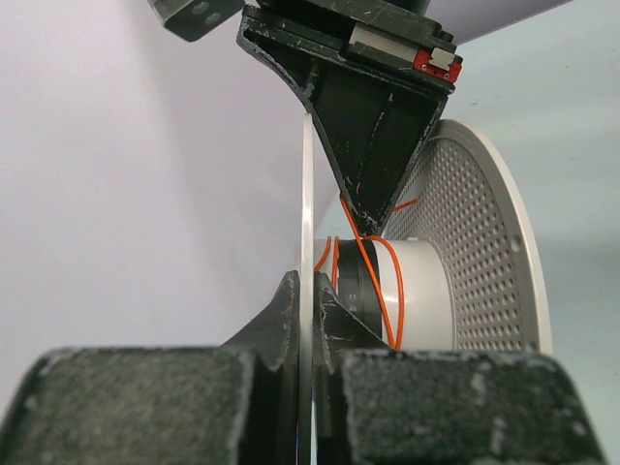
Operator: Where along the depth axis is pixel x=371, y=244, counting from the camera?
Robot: 18.6 centimeters
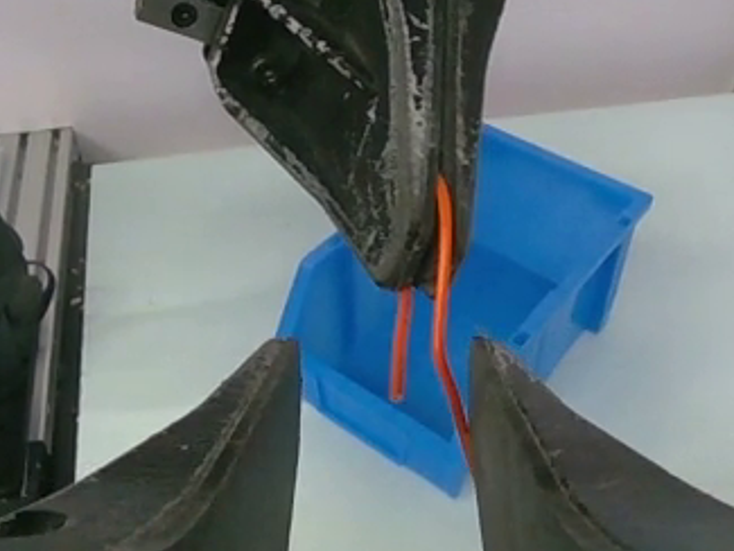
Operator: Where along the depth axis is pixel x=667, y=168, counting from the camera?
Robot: 81.3 centimeters
